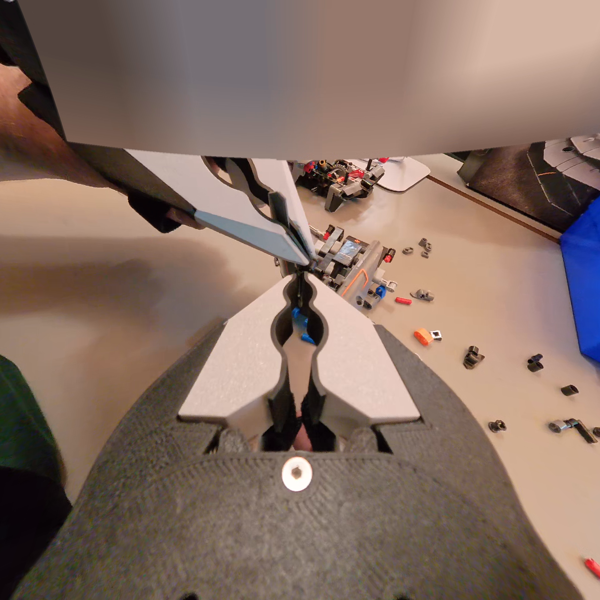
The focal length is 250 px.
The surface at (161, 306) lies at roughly 19.6cm from the camera.
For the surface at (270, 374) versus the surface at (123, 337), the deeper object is the surface at (123, 337).
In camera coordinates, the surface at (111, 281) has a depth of 20.1cm.
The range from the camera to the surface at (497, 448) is 17.6cm.
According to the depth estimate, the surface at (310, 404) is 8.3cm from the camera.
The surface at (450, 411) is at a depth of 6.5cm.
